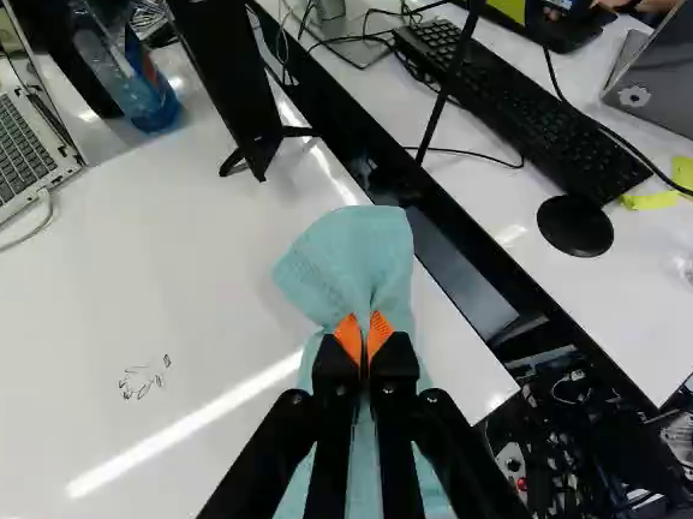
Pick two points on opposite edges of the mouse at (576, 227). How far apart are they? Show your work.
True size ≈ 8.9 cm
Edge pixels: (549, 199), (602, 253)
Size in the image = sqrt((602 - 549)^2 + (253 - 199)^2) = 76 px
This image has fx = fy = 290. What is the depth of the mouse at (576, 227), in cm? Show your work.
Distance from the camera = focal length * true size / size in the image = 290 * 8.9 / 76 = 34.0 cm
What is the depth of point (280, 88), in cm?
48.5
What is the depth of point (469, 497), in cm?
9.3
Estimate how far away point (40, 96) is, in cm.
39.5
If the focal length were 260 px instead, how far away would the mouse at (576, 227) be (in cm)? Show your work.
Distance from the camera = focal length * true size / size in the image = 260 * 8.9 / 76 = 30.4 cm
